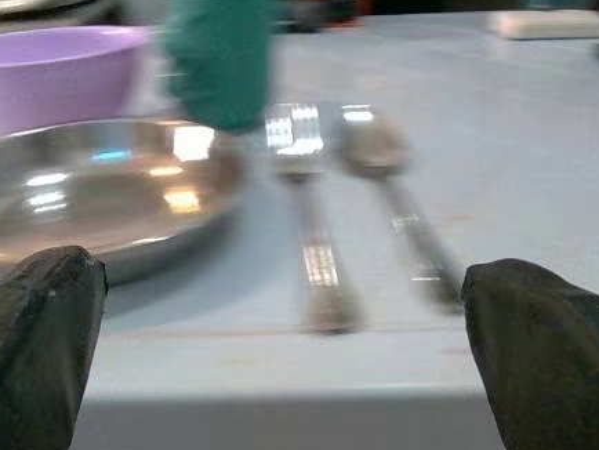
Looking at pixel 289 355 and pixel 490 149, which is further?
pixel 490 149

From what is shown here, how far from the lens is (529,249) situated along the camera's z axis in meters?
0.264

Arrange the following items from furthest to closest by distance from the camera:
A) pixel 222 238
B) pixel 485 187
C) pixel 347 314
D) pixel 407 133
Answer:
1. pixel 407 133
2. pixel 485 187
3. pixel 222 238
4. pixel 347 314

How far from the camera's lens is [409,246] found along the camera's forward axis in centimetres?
26.4

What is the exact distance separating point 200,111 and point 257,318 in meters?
0.203

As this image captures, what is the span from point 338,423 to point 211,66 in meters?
0.254

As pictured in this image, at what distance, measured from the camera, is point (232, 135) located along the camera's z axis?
15.54 inches

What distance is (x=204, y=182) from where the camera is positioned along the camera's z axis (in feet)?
0.986

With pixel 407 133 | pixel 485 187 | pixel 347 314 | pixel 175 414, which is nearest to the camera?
pixel 175 414

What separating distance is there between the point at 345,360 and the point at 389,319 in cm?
3.1

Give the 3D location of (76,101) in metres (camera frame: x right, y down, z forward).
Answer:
(-0.140, -0.078, 0.346)

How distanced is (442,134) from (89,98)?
0.240 m

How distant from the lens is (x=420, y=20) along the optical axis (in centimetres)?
82.5

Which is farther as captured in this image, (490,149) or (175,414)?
(490,149)

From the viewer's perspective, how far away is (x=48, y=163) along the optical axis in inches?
12.40

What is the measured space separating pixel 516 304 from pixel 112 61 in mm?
326

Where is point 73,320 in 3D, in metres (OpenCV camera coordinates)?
(-0.034, 0.014, 0.081)

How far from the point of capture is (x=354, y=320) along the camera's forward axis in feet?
0.701

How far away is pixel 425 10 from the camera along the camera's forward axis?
89.4 centimetres

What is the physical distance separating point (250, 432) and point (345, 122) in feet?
0.794

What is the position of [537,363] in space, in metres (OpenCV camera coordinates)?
(0.033, 0.019, 0.078)

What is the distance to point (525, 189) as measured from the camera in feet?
1.060

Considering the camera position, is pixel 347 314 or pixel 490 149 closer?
pixel 347 314
